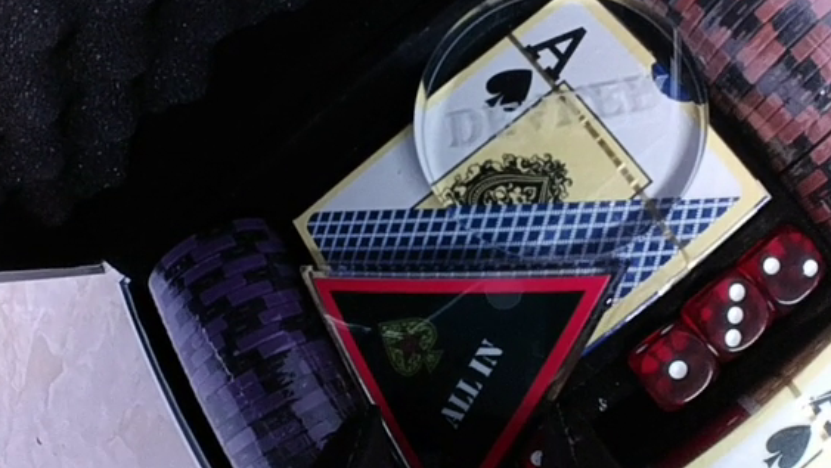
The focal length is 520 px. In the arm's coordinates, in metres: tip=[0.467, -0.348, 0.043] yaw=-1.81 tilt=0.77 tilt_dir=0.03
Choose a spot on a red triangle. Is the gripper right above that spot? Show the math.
Red triangle: pixel (462, 372)
Where the gripper would land: (460, 431)
Error right in the image ≈ 0.001 m
Error up in the image ≈ 0.013 m
Image right, in the arm's axes = (cos(yaw), sin(yaw)) = (cos(-1.81), sin(-1.81)) = (-0.237, -0.972)
Image up, in the arm's axes = (-sin(yaw), cos(yaw)) = (0.972, -0.237)
Move = error right * image right + error up * image up = 0.001 * (-0.237, -0.972) + 0.013 * (0.972, -0.237) = (0.012, -0.004) m
Target = tip + move = (0.467, -0.348) + (0.012, -0.004) = (0.479, -0.352) m
Length of the move = sqrt(0.012^2 + (-0.004)^2) = 0.013 m
Lined up (within 0.02 m)? 0.013 < 0.02, so yes
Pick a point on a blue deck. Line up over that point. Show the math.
Blue deck: pixel (483, 225)
Where the gripper would land: (460, 431)
Error right in the image ≈ 0.005 m
Error up in the image ≈ 0.041 m
Image right, in the arm's axes = (cos(yaw), sin(yaw)) = (cos(-1.81), sin(-1.81)) = (-0.237, -0.972)
Image up, in the arm's axes = (-sin(yaw), cos(yaw)) = (0.972, -0.237)
Move = error right * image right + error up * image up = 0.005 * (-0.237, -0.972) + 0.041 * (0.972, -0.237) = (0.039, -0.015) m
Target = tip + move = (0.467, -0.348) + (0.039, -0.015) = (0.506, -0.363) m
Length of the move = sqrt(0.039^2 + (-0.015)^2) = 0.042 m
Lined up before moving (within 0.02 m)? 0.042 >= 0.02, so no
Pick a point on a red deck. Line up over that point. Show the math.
Red deck: pixel (791, 439)
Where the gripper would land: (460, 431)
Error right in the image ≈ 0.068 m
Error up in the image ≈ -0.009 m
Image right, in the arm's axes = (cos(yaw), sin(yaw)) = (cos(-1.81), sin(-1.81)) = (-0.237, -0.972)
Image up, in the arm's axes = (-sin(yaw), cos(yaw)) = (0.972, -0.237)
Move = error right * image right + error up * image up = 0.068 * (-0.237, -0.972) + (-0.009) * (0.972, -0.237) = (-0.025, -0.064) m
Target = tip + move = (0.467, -0.348) + (-0.025, -0.064) = (0.442, -0.412) m
Length of the move = sqrt((-0.025)^2 + (-0.064)^2) = 0.069 m
Lined up before moving (within 0.02 m)? 0.069 >= 0.02, so no
